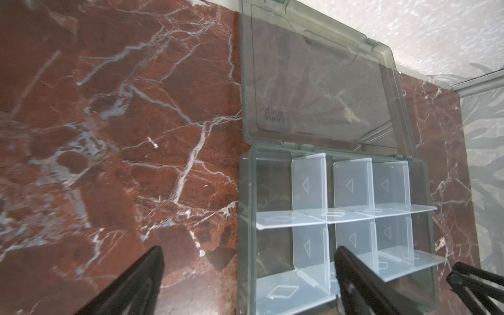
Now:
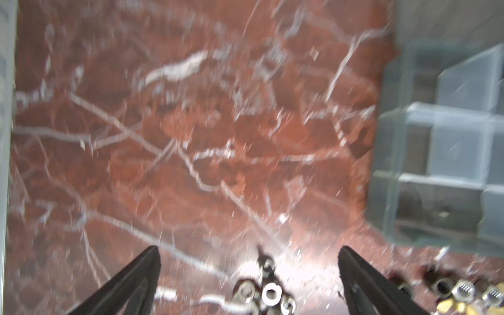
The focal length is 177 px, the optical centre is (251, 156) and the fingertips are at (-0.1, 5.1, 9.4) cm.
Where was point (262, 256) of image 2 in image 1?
out of view
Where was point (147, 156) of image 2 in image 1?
out of view
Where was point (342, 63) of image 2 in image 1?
[193, 153]
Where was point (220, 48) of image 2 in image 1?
out of view
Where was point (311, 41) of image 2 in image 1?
[147, 127]
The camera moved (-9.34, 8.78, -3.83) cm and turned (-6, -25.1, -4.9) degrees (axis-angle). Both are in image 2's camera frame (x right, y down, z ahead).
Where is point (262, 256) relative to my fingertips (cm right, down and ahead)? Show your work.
In image 1: out of view, so can't triangulate
Estimated depth ≈ 23.4 cm
Right of the camera ≈ 1.6 cm
Down from the camera ≈ 12.4 cm
Offset = (right, down, depth) - fingertips = (1.6, 12.4, 23.4) - (-0.1, 5.1, 9.4) = (1.7, 7.3, 14.0) cm
Is that point where the fingertips would close? no
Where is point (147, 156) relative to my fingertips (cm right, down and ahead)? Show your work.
In image 1: out of view, so can't triangulate
Estimated depth ≈ 23.4 cm
Right of the camera = (x - centre x) × depth / focal length = (147 - 251) × 23.4 / 177 = -13.7 cm
Down from the camera = (y - centre y) × depth / focal length = (156 - 156) × 23.4 / 177 = 0.0 cm
Offset = (right, down, depth) - fingertips = (-13.7, 0.0, 23.4) - (-0.1, 5.1, 9.4) = (-13.6, -5.1, 14.0) cm
Is that point where the fingertips would close? no
